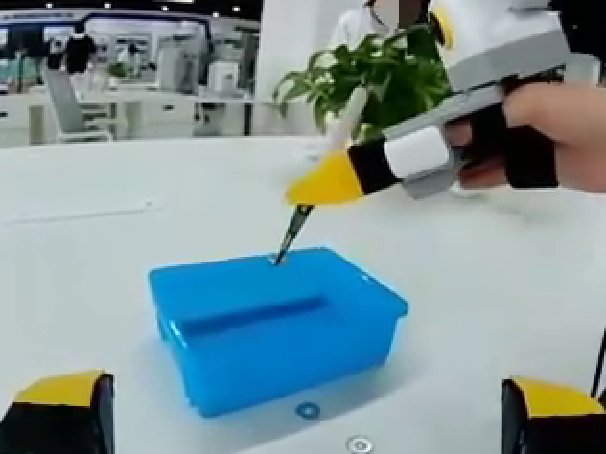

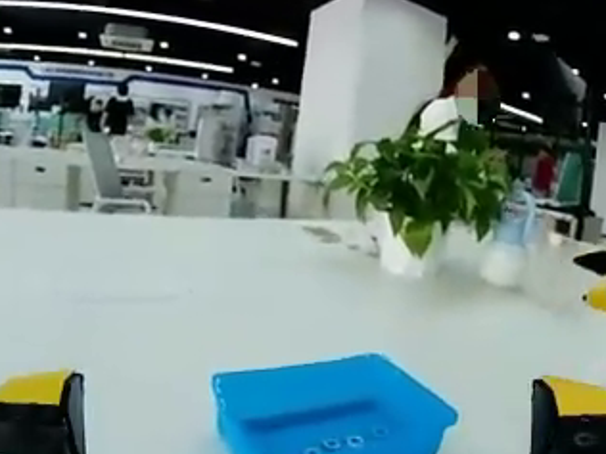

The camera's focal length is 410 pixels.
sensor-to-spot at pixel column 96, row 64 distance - 447.5cm.
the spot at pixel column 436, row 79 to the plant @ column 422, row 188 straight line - 293.2cm.
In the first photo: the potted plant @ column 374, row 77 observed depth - 69.5cm.
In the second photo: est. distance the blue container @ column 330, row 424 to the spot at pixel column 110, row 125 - 501.6cm.
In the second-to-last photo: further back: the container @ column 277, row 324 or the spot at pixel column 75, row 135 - The spot at pixel column 75, row 135.
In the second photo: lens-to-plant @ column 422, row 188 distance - 70.3cm.
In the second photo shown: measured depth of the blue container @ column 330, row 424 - 33.9cm.
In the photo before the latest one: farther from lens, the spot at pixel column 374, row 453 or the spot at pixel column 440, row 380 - The spot at pixel column 440, row 380.
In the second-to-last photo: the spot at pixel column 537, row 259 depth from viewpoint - 51.6cm.
